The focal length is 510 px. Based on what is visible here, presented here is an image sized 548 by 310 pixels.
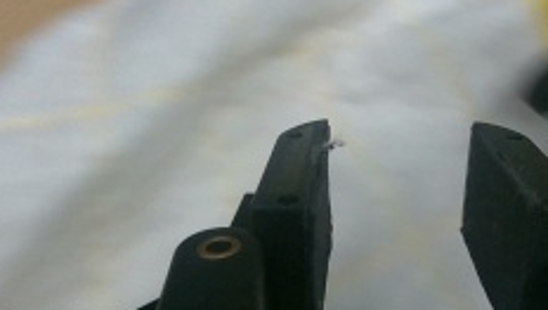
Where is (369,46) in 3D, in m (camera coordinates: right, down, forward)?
(0.040, -0.045, 0.207)

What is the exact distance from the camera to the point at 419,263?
0.157 meters

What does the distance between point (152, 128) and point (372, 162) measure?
0.081m

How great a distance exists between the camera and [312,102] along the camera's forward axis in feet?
0.635

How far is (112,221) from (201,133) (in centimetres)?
4.2

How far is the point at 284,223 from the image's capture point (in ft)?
0.247

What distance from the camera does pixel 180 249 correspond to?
0.074 meters

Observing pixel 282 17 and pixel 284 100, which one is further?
pixel 282 17

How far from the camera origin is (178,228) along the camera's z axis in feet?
0.568

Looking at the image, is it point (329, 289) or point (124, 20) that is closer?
point (329, 289)

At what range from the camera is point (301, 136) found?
10.1cm

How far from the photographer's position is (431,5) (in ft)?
0.709

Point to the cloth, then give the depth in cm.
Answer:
(206, 102), 19.9 cm

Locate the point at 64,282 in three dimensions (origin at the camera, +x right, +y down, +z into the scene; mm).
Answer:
(-63, 39, 168)

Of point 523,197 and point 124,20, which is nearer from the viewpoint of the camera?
point 523,197

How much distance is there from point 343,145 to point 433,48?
2.39 inches

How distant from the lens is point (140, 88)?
20.6cm

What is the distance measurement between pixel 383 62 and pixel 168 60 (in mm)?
86
